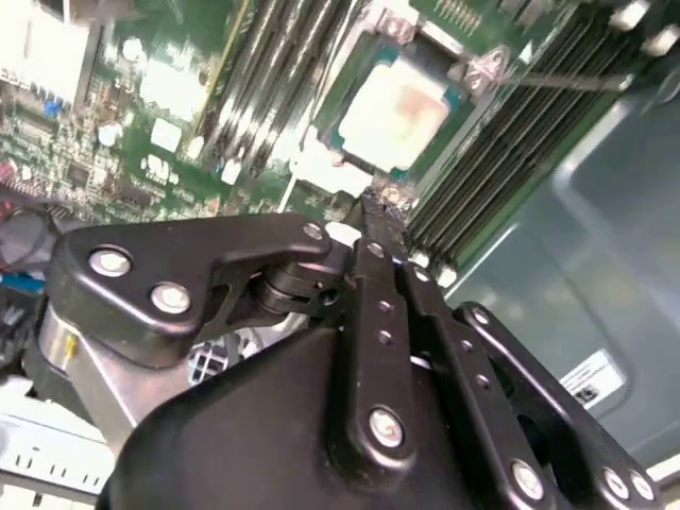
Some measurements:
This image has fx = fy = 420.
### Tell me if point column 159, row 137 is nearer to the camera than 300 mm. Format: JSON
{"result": true}

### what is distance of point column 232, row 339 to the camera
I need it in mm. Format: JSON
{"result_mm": 233}

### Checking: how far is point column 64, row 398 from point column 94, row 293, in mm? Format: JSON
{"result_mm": 30}

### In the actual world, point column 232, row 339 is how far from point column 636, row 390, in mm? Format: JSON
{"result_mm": 184}

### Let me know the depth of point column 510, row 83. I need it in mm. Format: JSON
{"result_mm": 201}

